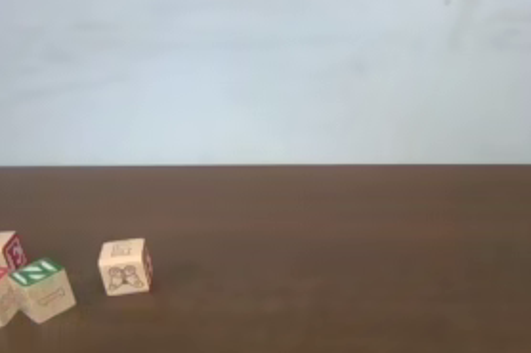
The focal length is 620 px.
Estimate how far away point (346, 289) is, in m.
0.441
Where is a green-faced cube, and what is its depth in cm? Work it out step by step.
Location: (41, 279)
Edges: (33, 264), (53, 315)
Size in pixels = √((53 − 33)² + (315 − 264)²) = 55 px
Actual size ≈ 3.8 cm
Distance from the camera = focal length × actual size ÷ size in pixels = 620 × 3.8 ÷ 55 = 42.8 cm
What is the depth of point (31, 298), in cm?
41.7
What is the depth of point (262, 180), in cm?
61.6
